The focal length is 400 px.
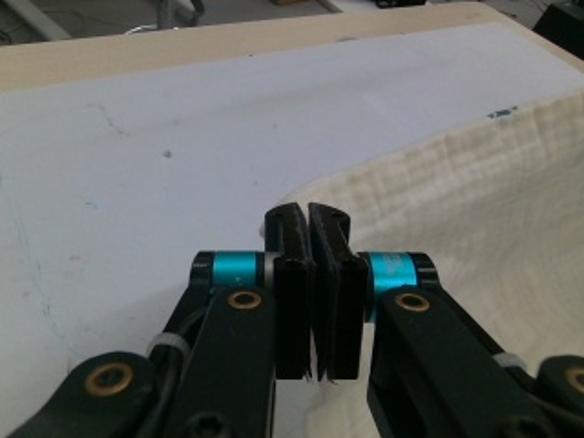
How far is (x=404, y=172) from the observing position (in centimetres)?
17.1

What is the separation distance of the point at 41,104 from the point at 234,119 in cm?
12.8

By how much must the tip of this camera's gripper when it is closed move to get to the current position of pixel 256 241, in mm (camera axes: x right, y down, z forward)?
(-22, 5, 107)

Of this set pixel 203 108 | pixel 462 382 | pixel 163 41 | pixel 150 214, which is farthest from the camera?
pixel 163 41

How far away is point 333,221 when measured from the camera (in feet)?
0.321

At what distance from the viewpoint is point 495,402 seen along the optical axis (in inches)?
2.03

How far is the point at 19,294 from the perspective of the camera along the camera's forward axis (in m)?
0.170

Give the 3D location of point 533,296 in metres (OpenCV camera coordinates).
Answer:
(0.137, 0.044, 0.234)

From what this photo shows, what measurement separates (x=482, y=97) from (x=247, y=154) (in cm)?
26.8

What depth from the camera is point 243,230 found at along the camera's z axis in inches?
8.83

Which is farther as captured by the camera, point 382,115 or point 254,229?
point 382,115

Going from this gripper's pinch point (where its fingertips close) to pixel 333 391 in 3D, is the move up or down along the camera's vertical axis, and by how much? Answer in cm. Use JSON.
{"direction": "down", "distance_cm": 7.0}

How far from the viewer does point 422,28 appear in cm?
48.4

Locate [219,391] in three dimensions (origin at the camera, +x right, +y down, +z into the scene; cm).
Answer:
(-1.0, 2.3, 5.1)

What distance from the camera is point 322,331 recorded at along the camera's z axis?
0.085 m

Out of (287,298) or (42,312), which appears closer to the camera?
(287,298)

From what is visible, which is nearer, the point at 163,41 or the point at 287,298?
the point at 287,298

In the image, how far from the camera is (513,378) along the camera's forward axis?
0.061m

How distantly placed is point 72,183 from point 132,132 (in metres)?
0.056

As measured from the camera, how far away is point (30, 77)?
265 mm

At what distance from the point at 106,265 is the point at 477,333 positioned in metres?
0.171

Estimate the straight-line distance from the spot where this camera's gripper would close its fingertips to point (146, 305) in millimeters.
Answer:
103

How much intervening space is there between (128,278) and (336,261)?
14.1 cm

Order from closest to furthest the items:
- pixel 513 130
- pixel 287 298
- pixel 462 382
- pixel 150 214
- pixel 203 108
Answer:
pixel 462 382 < pixel 287 298 < pixel 513 130 < pixel 150 214 < pixel 203 108

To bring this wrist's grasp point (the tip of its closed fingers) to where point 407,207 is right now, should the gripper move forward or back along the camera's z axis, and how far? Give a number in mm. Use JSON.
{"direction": "forward", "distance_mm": 58}

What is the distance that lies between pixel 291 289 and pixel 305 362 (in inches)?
0.64

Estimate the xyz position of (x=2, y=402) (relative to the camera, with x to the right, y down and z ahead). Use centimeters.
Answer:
(-11.1, 7.0, 14.3)
